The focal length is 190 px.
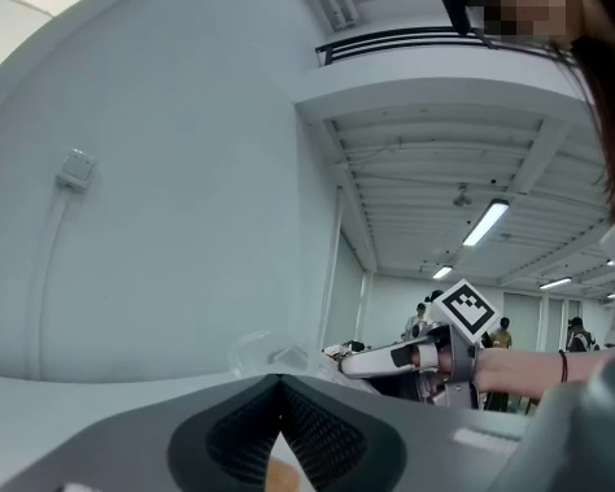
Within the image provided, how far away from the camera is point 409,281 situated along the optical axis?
5128 millimetres

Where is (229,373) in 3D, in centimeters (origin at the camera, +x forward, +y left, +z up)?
(57.3, 27.6, -45.6)

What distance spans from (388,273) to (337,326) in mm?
2748

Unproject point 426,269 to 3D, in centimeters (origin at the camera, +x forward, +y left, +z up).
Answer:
(475.8, -307.4, -52.1)

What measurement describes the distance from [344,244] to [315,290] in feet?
6.094

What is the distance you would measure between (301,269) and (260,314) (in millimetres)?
548

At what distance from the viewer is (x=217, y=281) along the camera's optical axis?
72.4 centimetres

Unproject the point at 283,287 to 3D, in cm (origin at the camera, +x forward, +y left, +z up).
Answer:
(120.4, 14.9, -26.1)

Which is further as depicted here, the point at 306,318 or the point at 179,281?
the point at 306,318

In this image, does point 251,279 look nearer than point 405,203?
Yes

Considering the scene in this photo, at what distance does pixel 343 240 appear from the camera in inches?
133.89

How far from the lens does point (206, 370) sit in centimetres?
62.9

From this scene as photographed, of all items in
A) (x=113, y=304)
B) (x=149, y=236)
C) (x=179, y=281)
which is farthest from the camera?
(x=179, y=281)

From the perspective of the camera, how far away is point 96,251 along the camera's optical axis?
33.6 cm

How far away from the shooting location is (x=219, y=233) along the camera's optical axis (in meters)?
0.744

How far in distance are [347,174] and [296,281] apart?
1.449 m

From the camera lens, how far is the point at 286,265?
124.1cm

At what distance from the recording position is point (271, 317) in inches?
42.53

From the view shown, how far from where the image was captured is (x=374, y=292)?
525.6 centimetres

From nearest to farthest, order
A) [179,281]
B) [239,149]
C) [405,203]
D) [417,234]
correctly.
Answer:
[179,281] < [239,149] < [405,203] < [417,234]

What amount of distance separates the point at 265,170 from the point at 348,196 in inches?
66.13

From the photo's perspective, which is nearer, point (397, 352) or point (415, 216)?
point (397, 352)

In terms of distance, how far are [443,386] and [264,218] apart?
986 mm
